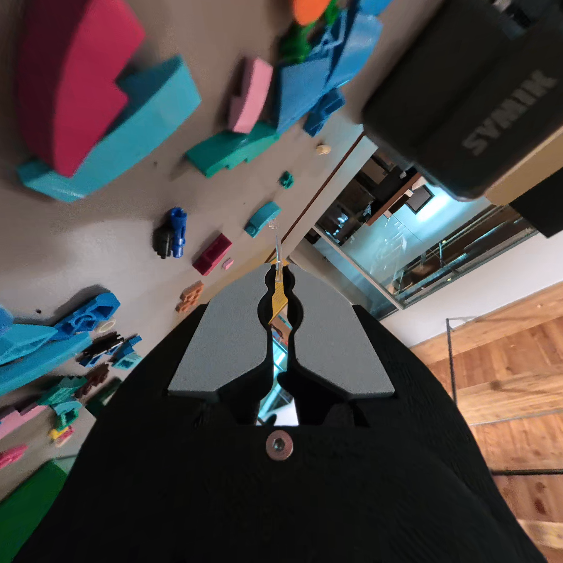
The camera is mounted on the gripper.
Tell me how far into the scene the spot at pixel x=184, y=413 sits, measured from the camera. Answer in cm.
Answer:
5.9
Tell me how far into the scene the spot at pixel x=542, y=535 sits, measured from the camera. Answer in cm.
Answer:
155.3
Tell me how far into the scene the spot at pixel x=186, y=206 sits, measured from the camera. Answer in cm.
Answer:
8.4
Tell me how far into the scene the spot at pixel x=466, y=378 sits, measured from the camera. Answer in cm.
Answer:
329.8
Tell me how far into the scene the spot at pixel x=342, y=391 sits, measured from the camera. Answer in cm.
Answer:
6.4
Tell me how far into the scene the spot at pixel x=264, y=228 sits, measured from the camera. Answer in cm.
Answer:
18.7
